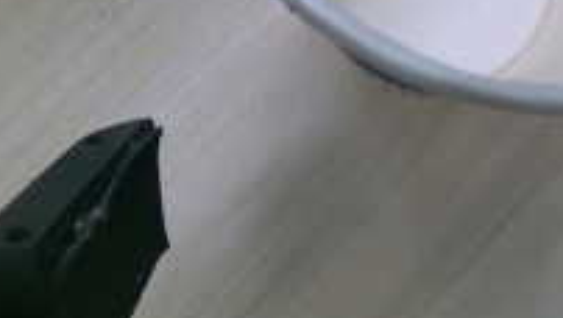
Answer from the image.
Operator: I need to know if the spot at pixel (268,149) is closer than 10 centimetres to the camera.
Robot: nope
